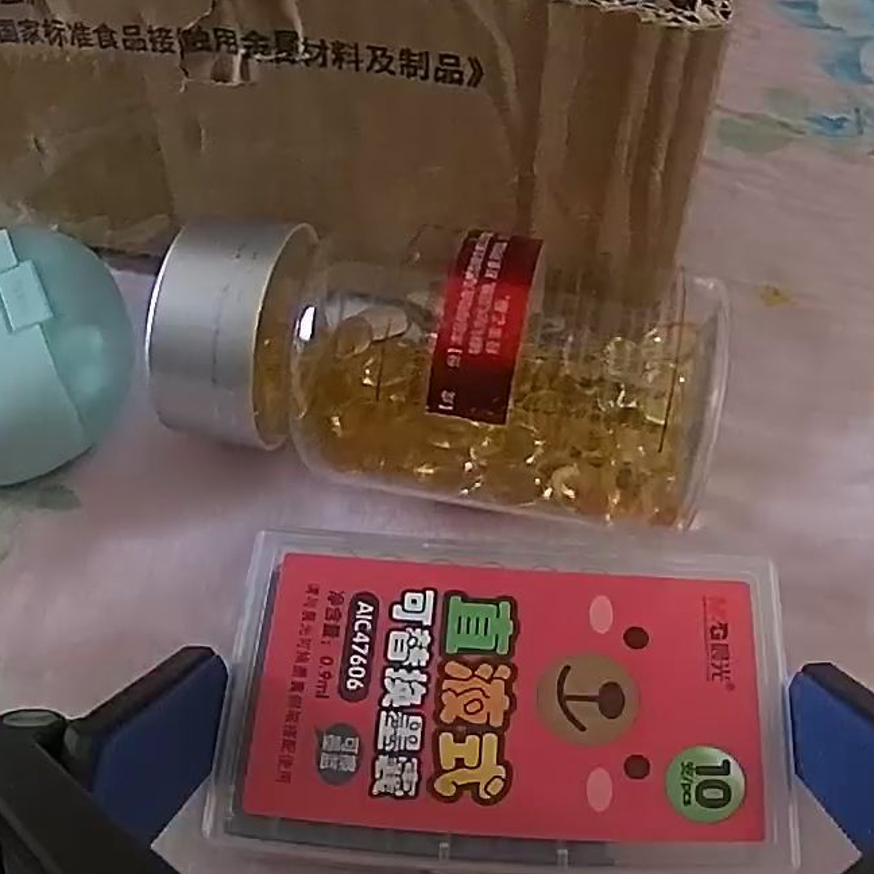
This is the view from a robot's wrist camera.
Prompt: Considering only the image's vertical axis, to reach the red card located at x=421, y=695, which way does the silver cap located at x=219, y=269 need to move?
(A) down
(B) up
Response: A

Prompt: Without touching the camera, which way should the silver cap located at x=219, y=269 be moved sideways so that it's centred horizontally in the frame?
(A) right
(B) left
Response: A

Prompt: Going by the photo, to move the red card to where the silver cap located at x=219, y=269 is, would you go right or left?
(A) left
(B) right
Response: A

Prompt: Which vertical direction in the image is the jar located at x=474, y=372 from the red card? Choose up or down.
(A) down
(B) up
Response: B

Prompt: Moving the jar horizontally to reach the silver cap located at x=219, y=269: right or left?
(A) right
(B) left
Response: B

